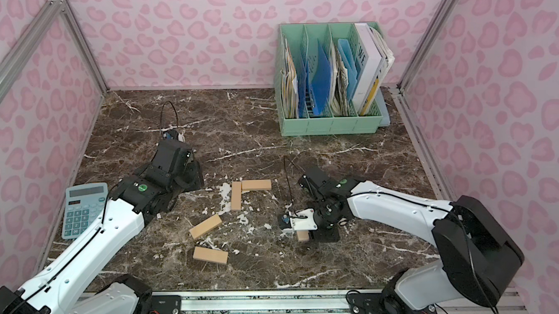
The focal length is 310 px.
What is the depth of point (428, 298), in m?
0.578
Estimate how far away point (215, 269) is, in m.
0.818
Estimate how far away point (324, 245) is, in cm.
85.4
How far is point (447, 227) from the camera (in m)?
0.453
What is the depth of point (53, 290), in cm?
41.5
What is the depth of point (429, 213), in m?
0.491
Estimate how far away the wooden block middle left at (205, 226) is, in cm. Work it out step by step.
Edge pixels: (190, 234), (220, 217)
Actual size ~ 9.2 cm
Apparent size = sqrt((220 - 190)**2 + (234 - 217)**2) = 34 px
Depth = focal length * actual size / apparent size = 310 * 9.2 / 34 = 83.9 cm
